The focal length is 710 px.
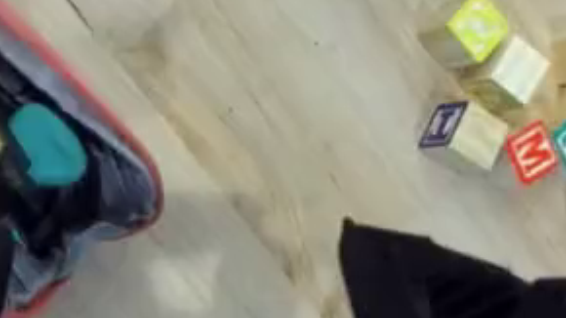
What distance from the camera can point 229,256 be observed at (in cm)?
38.9

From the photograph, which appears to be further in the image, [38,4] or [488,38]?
[488,38]

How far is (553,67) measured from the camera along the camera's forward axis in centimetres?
47.7

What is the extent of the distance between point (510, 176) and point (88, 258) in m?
0.261

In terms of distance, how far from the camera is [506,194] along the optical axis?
0.462 meters

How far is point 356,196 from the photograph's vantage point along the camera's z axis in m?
0.421

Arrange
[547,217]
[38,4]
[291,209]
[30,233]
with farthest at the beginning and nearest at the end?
[547,217], [291,209], [38,4], [30,233]

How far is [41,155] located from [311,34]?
171 millimetres

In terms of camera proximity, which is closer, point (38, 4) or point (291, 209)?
point (38, 4)

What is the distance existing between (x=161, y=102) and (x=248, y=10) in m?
0.072

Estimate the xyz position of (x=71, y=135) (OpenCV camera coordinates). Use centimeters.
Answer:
(-9.7, -1.1, 31.9)

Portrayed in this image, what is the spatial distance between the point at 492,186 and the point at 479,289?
31.8 cm

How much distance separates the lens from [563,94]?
18.74 inches

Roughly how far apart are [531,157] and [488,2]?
9.0 centimetres

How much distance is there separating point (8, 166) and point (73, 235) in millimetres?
43

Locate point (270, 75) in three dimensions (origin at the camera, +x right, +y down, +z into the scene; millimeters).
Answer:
(-8, -46, 402)

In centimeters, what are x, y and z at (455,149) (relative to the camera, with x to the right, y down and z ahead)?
(9.3, -0.5, 41.5)

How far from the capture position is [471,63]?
423 millimetres

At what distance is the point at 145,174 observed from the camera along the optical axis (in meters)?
0.282

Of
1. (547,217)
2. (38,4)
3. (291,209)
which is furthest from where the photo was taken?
(547,217)

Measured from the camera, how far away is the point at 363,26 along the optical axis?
1.398 feet

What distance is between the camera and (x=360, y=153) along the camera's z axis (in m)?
0.422

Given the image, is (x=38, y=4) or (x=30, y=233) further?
(x=38, y=4)
